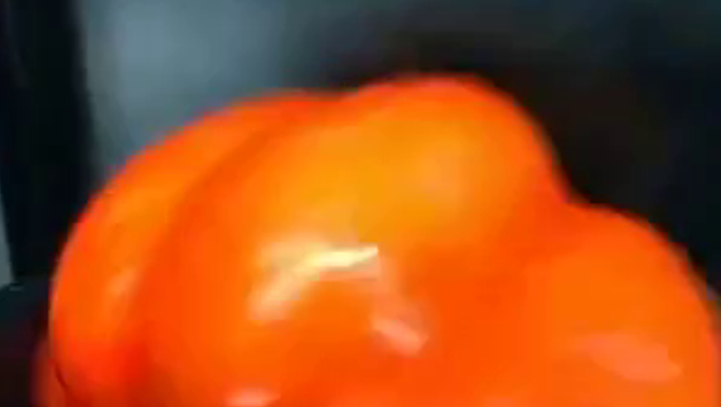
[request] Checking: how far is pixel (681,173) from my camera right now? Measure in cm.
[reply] Roughly 10.4 centimetres
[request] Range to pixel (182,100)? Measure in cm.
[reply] Roughly 11.5 centimetres
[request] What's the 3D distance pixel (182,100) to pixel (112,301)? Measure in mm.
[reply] Roughly 45 millimetres
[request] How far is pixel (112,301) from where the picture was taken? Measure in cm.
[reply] Roughly 7.7 centimetres
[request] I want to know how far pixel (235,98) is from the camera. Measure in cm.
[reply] Roughly 11.4 centimetres
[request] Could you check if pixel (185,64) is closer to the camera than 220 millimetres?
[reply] Yes
